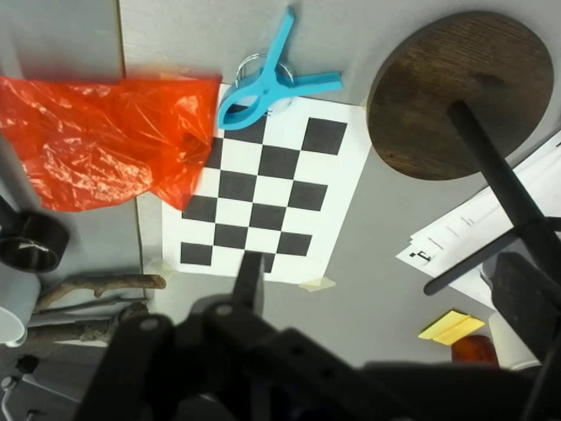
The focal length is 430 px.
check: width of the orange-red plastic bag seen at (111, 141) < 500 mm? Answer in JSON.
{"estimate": true}
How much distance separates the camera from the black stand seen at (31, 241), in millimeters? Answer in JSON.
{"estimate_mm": 488}
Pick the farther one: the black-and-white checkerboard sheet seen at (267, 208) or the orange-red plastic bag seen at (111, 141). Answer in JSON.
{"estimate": "black-and-white checkerboard sheet"}
